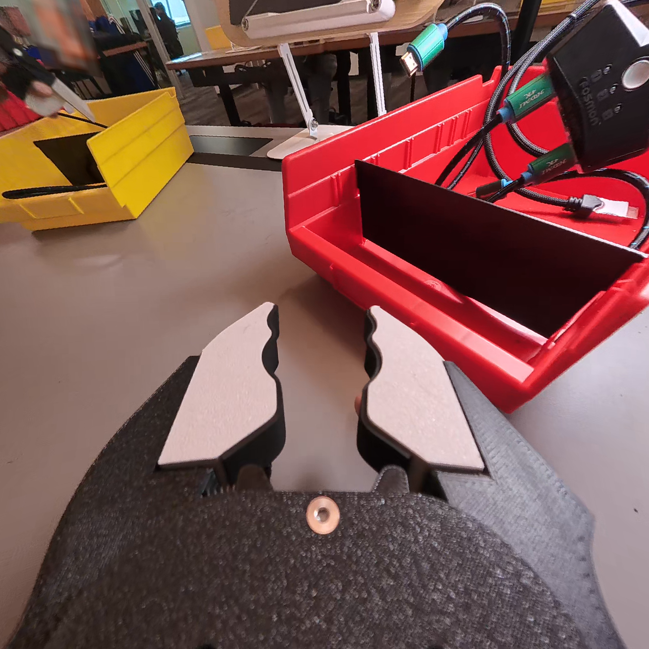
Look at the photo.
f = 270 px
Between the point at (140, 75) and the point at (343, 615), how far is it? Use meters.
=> Estimated: 4.236 m.
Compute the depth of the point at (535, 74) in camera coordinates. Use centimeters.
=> The camera is 26.7 cm from the point at (535, 74).
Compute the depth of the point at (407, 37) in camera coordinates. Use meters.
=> Somewhere near 1.151 m.
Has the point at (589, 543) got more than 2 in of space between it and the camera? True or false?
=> True
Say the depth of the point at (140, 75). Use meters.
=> 2.796 m from the camera.
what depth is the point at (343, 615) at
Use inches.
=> 1.5 in from the camera.
